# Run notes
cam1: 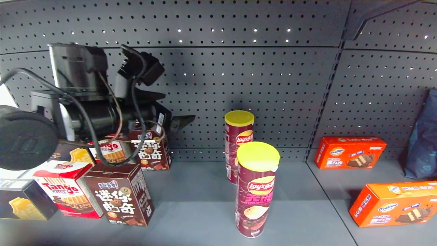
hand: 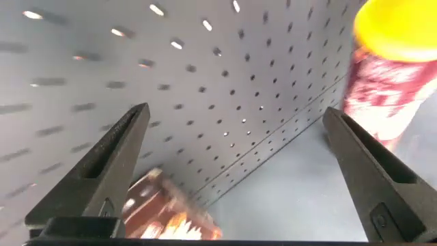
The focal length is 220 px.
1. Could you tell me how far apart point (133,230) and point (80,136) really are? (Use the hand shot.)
86 mm
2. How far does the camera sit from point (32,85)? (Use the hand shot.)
118 mm
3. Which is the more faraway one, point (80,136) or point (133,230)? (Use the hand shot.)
point (133,230)
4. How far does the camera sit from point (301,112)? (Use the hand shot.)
310 mm
